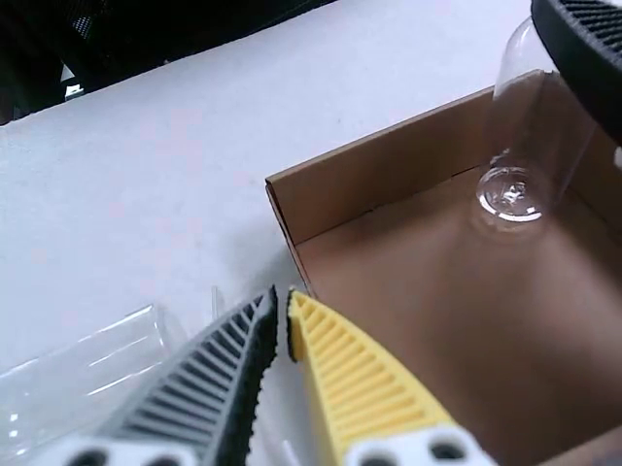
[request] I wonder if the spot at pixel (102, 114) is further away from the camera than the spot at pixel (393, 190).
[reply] Yes
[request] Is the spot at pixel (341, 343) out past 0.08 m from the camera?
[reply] Yes
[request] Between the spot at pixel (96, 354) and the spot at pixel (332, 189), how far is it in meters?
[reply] Approximately 0.165 m
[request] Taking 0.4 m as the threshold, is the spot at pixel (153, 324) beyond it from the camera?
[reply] No
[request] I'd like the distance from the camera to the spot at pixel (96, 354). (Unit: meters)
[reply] Approximately 0.255 m
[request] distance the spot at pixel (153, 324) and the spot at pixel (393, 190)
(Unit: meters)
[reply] Approximately 0.163 m
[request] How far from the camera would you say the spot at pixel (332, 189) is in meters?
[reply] Approximately 0.247 m
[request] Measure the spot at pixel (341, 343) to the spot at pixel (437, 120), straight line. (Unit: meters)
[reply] Approximately 0.164 m
